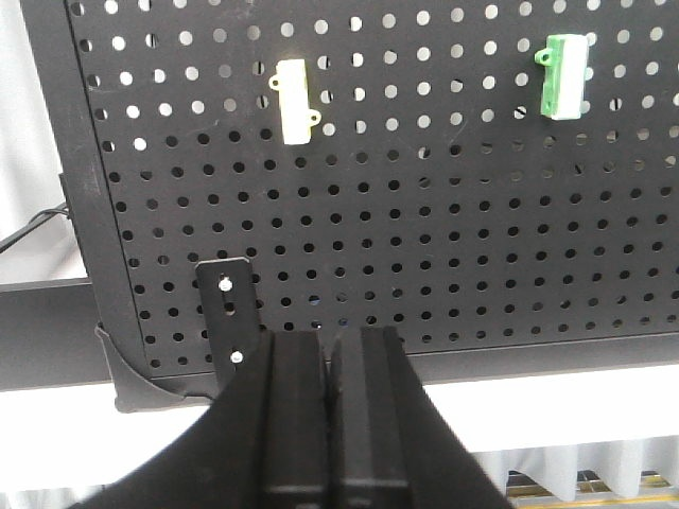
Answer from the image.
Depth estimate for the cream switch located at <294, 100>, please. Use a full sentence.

The distance between the lens and the cream switch located at <294, 100> is 0.242 meters.

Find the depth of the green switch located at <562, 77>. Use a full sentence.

The camera is separated from the green switch located at <562, 77> by 0.242 meters.

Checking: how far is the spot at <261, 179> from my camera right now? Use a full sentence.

The camera is separated from the spot at <261, 179> by 0.272 meters.

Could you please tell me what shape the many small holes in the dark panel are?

Round

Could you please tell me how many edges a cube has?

Twelve

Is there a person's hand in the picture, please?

No, there isn't.

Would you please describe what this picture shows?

A black perforated panel stands upright on a white surface, with a cream piece and a light green piece attached to its upper part and dark gripper fingers in the foreground.

